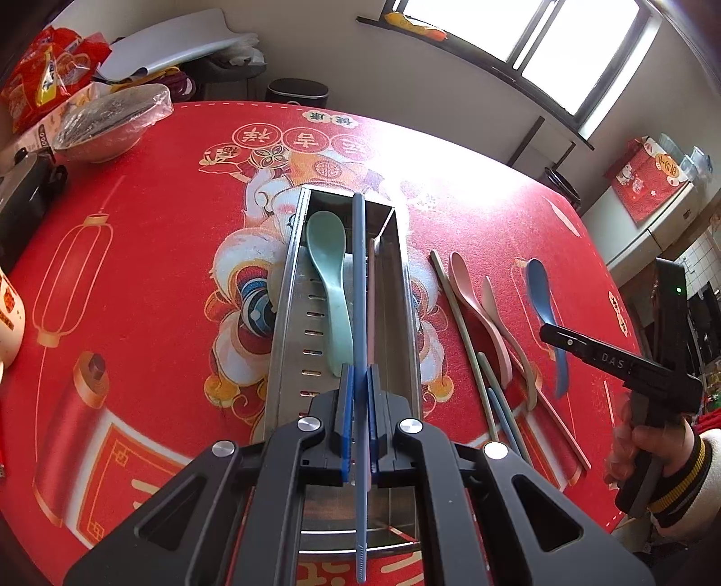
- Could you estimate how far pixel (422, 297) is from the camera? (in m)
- Around 0.260 m.
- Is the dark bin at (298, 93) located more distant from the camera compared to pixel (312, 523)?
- Yep.
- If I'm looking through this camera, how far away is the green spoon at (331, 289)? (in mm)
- Around 213 mm.
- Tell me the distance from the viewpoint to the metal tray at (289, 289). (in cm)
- Around 17.8 cm.
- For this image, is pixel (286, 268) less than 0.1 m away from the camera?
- Nope.
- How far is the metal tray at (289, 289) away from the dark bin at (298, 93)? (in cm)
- Around 93.3 cm.
